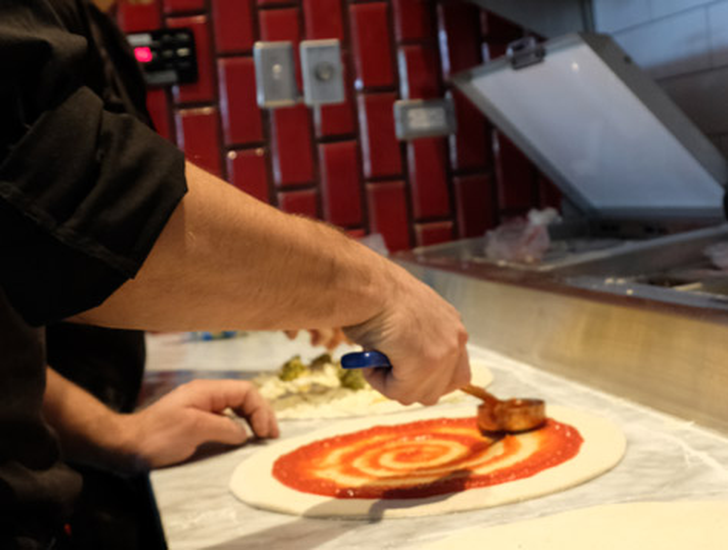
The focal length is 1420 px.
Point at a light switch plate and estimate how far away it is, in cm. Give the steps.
Position in the image: (321, 72)
Edges: (318, 40), (326, 103)
Apparent size = √((326 − 318)² + (103 − 40)²) = 64 px
Real size ≈ 10.5 cm
Distance from the camera = focal length × real size / apparent size = 1420 × 10.5 / 64 = 233.0 cm
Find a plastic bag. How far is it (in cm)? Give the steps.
Position in the image: (521, 238)
Edges: (486, 255), (558, 217)
Apparent size = √((558 − 486)² + (255 − 217)²) = 81 px
Real size ≈ 12.1 cm
Distance from the camera = focal length × real size / apparent size = 1420 × 12.1 / 81 = 212.1 cm
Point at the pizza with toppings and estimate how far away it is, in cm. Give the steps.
Position in the image: (424, 466)
Edges: (231, 484), (624, 447)
Apparent size = √((624 − 231)² + (484 − 447)²) = 395 px
Real size ≈ 34.4 cm
Distance from the camera = focal length × real size / apparent size = 1420 × 34.4 / 395 = 123.7 cm
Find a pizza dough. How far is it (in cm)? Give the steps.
Position in the image: (476, 498)
Edges: (231, 489), (621, 455)
Apparent size = √((621 − 231)² + (489 − 455)²) = 391 px
Real size ≈ 32.7 cm
Distance from the camera = focal length × real size / apparent size = 1420 × 32.7 / 391 = 118.8 cm
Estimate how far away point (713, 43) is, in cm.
189.5
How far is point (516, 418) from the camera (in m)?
1.290
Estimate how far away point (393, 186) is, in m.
2.438
